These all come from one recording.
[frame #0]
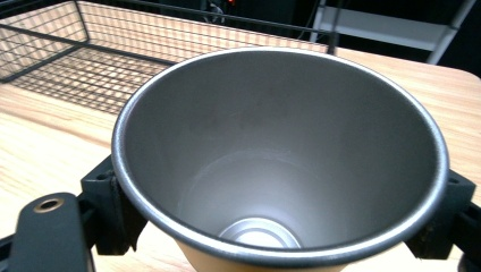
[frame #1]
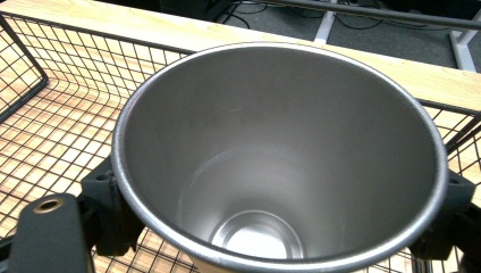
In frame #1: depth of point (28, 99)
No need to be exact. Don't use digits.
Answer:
twenty-four centimetres
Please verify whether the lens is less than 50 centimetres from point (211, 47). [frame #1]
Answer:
yes
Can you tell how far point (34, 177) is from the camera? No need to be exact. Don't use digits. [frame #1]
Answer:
nineteen centimetres
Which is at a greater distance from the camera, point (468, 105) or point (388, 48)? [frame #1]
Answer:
point (388, 48)
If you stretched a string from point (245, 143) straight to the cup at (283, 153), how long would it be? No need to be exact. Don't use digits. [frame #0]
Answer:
two centimetres
